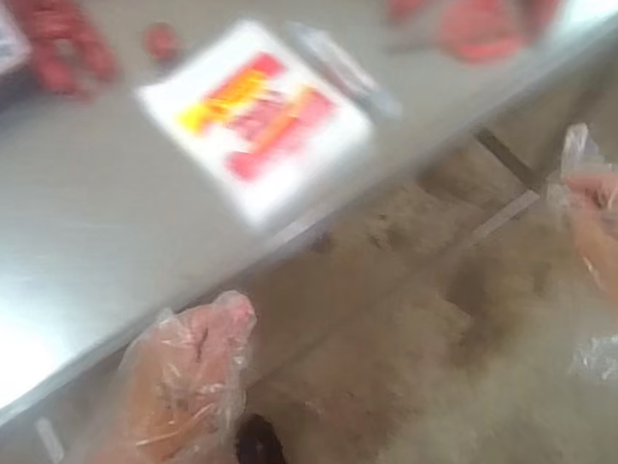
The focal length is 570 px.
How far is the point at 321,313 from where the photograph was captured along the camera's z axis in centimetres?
136.0

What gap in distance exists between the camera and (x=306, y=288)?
1.387m

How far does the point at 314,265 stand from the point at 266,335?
0.700 ft

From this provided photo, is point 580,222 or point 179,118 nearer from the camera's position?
point 580,222

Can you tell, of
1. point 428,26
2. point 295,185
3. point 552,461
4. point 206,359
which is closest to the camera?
point 206,359

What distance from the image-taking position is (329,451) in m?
1.297

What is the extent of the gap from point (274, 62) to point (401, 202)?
2.995 feet

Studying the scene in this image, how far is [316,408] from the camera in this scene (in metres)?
1.314

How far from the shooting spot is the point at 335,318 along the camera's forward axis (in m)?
1.357

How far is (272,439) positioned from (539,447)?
0.603 meters

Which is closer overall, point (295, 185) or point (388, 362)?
point (295, 185)

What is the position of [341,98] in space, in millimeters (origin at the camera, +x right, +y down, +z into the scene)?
(35, -144, 612)

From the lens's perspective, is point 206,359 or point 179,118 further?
point 179,118

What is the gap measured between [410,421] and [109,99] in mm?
993

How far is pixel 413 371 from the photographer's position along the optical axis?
1.335 m

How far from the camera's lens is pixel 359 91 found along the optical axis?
61.5 centimetres

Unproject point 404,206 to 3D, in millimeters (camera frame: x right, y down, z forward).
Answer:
(248, -66, 1485)

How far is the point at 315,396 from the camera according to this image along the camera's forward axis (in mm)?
1320

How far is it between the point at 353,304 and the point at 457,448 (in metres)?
0.398

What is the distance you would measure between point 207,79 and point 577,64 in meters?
0.398

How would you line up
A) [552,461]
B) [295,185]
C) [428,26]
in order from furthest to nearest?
1. [552,461]
2. [428,26]
3. [295,185]

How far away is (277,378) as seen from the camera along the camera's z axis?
132.4cm

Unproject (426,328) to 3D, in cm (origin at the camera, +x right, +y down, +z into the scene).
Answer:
(28.2, 23.2, 136.5)
